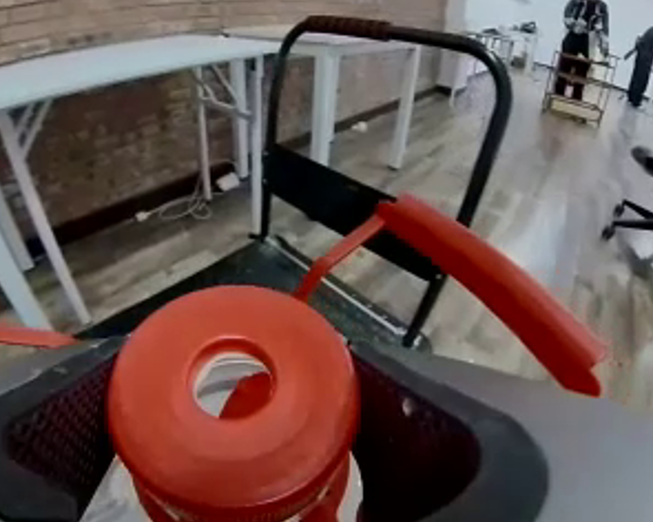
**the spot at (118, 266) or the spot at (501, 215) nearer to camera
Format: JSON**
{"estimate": "spot at (118, 266)"}

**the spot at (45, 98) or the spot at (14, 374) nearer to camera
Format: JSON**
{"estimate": "spot at (14, 374)"}

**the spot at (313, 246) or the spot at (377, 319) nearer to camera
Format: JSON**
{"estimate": "spot at (377, 319)"}

